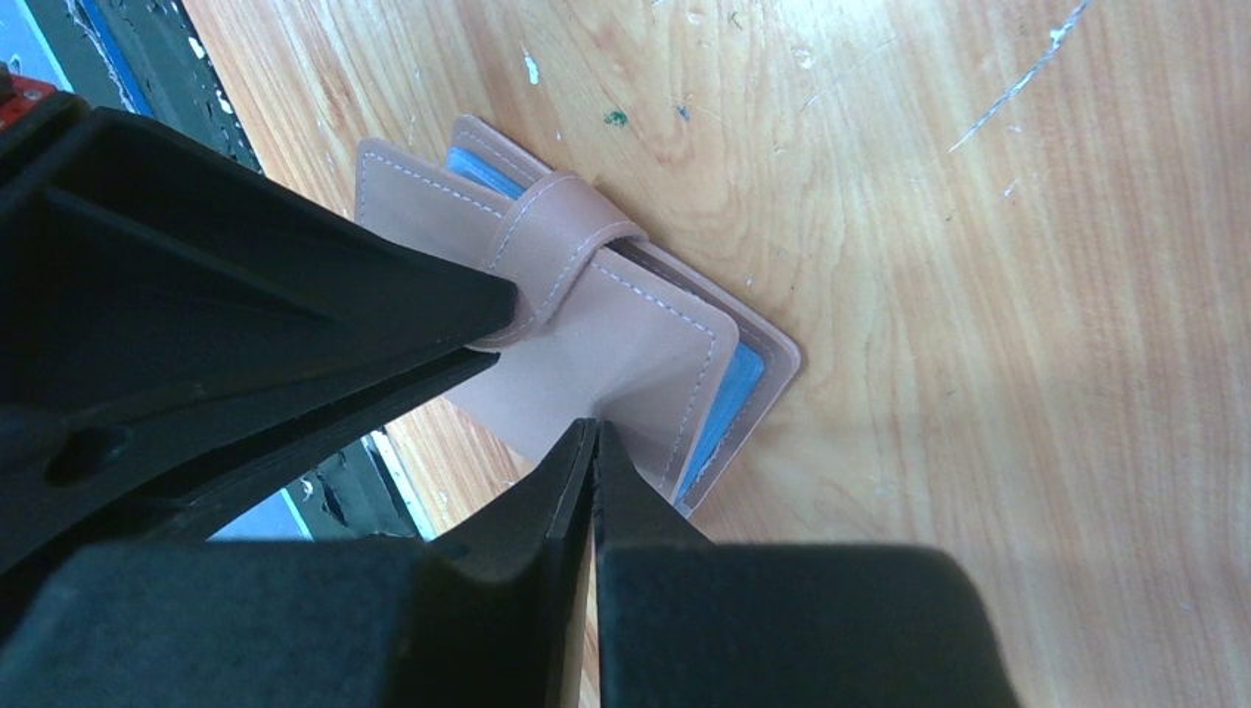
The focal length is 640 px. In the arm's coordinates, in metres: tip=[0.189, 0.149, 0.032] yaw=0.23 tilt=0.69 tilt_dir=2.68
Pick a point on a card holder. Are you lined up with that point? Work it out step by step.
Card holder: pixel (632, 347)
Going straight down, the gripper lands at: (642, 395)
Gap right in the picture ≈ 0.010 m
Gap up in the picture ≈ 0.025 m
Picture right, in the arm's axes = (cos(yaw), sin(yaw)) = (cos(0.23), sin(0.23)) = (0.974, 0.228)
Picture up, in the arm's axes = (-sin(yaw), cos(yaw)) = (-0.228, 0.974)
Move = gap right × picture right + gap up × picture up = 0.010 × (0.974, 0.228) + 0.025 × (-0.228, 0.974) = (0.004, 0.027) m
Target = tip + move = (0.189, 0.149) + (0.004, 0.027) = (0.193, 0.176) m
Length of the move = √(0.004² + 0.027²) = 0.027 m
Lined up (within 0.02 m)? 0.027 ≥ 0.02, so no
